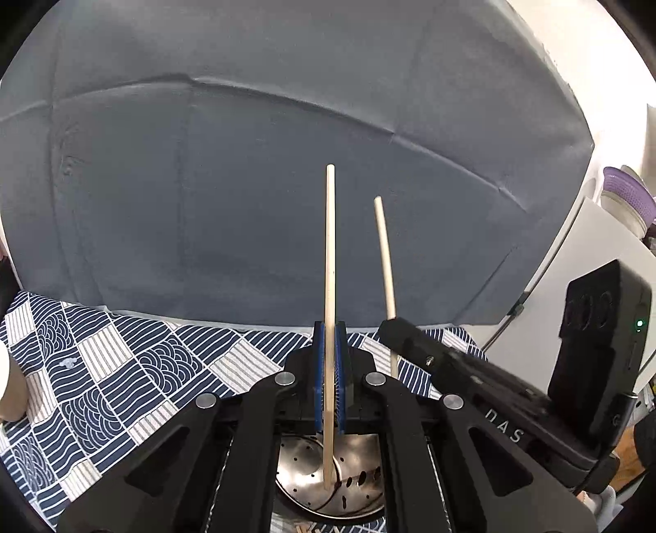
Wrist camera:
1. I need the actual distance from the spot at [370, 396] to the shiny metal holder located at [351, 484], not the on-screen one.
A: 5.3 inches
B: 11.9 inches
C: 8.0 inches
C
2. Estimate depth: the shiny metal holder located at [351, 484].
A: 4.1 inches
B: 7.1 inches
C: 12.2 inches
B
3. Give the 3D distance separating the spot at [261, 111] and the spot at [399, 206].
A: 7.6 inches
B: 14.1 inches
A
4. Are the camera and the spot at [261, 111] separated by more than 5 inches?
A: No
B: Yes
B
